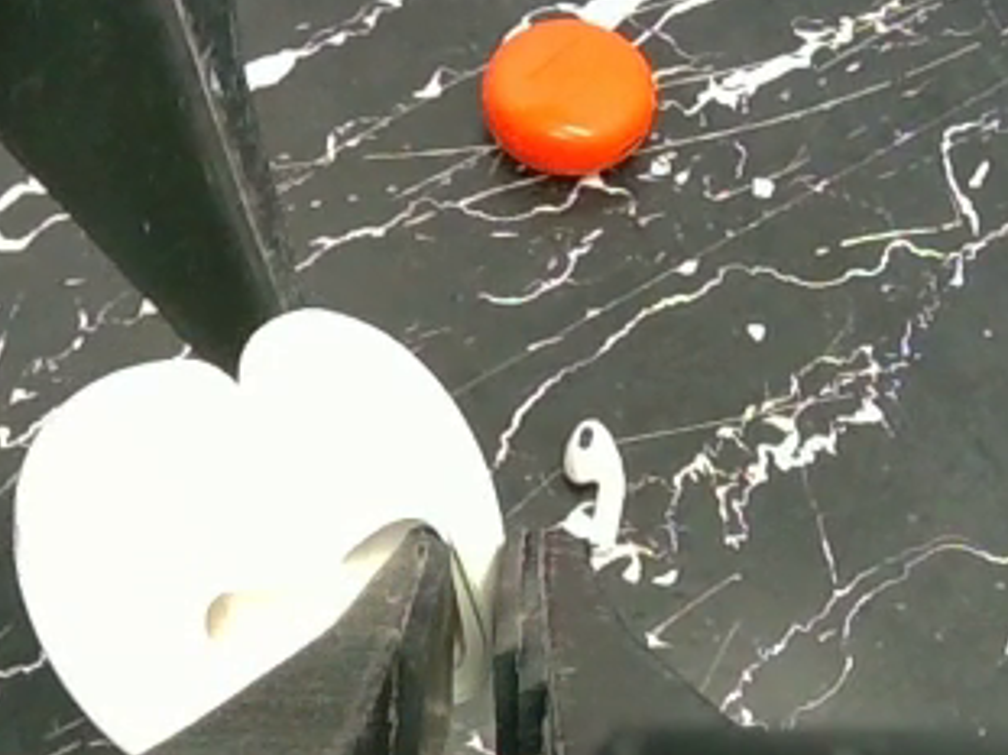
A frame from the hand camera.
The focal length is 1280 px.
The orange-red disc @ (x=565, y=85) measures 0.05 meters across.
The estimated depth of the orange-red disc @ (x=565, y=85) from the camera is 0.36 meters.
